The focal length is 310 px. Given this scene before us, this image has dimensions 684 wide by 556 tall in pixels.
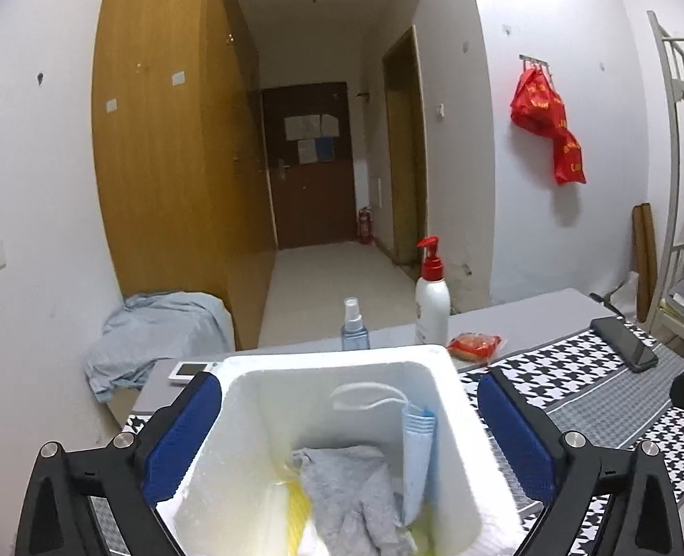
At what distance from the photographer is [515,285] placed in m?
1.458

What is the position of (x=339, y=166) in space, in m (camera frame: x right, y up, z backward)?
(-0.032, 1.370, -3.672)

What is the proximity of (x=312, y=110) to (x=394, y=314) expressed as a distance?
8.849 feet

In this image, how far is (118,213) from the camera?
1170 millimetres

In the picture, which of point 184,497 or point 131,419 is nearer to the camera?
point 184,497

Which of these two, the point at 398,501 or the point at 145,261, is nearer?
the point at 398,501

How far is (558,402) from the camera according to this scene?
12.63 inches

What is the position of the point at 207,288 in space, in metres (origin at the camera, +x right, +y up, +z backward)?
(-0.627, -0.046, -1.368)

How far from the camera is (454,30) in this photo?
1.195 m

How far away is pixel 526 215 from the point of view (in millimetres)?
1326

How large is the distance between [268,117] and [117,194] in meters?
2.693

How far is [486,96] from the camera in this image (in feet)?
3.765

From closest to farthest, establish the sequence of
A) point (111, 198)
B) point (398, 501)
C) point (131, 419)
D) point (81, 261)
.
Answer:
point (398, 501) < point (131, 419) < point (81, 261) < point (111, 198)

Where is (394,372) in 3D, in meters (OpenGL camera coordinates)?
(0.038, -0.068, -0.215)

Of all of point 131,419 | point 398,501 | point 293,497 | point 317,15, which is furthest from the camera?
point 317,15

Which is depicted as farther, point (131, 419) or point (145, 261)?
point (145, 261)

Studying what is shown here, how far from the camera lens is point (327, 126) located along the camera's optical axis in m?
3.475

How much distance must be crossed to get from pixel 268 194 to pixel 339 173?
91.0 centimetres

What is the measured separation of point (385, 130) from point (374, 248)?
1405 mm

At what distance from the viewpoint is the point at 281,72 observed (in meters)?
3.151

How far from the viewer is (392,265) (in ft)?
10.018

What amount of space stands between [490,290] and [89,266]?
1905mm

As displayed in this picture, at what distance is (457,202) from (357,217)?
2328 millimetres
